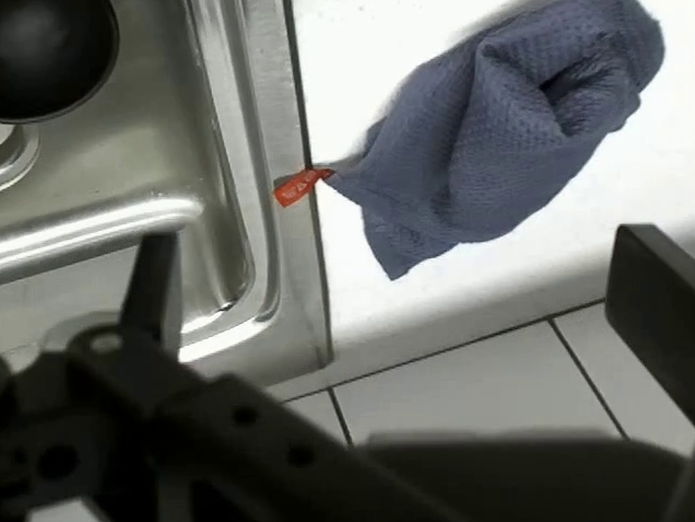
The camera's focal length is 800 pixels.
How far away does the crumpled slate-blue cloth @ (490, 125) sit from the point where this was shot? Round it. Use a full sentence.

The crumpled slate-blue cloth @ (490, 125) is at a depth of 0.45 m.

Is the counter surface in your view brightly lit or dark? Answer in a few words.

Brightly lit.

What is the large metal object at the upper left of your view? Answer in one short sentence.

It is a stainless-steel sink.

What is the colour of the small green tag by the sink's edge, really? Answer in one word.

Red

